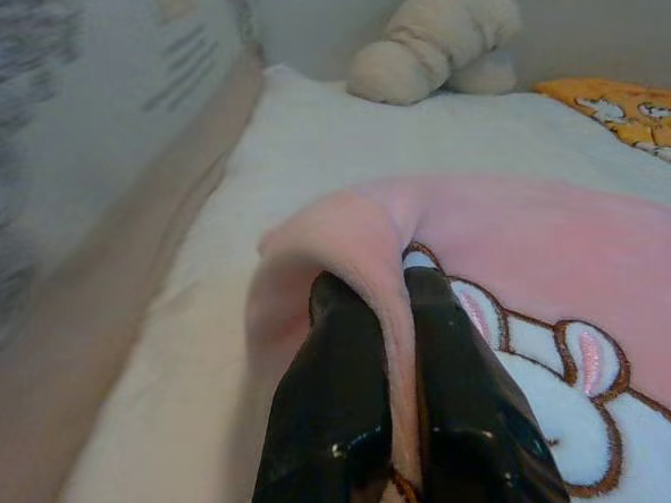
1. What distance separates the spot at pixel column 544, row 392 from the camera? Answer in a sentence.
Relative to the camera, the spot at pixel column 544, row 392 sits at a depth of 9.2 centimeters.
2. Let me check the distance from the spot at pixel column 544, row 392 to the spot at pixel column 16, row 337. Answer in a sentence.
The distance of the spot at pixel column 544, row 392 from the spot at pixel column 16, row 337 is about 29.6 centimeters.
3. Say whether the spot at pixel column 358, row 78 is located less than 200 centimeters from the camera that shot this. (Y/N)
Y.
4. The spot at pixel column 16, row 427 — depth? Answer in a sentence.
Looking through the camera, the spot at pixel column 16, row 427 is about 26.1 centimeters away.
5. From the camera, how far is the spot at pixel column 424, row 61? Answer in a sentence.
The estimated depth of the spot at pixel column 424, row 61 from the camera is 98.5 centimeters.
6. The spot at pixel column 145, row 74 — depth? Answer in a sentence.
In this image, the depth of the spot at pixel column 145, row 74 is roughly 48.7 centimeters.
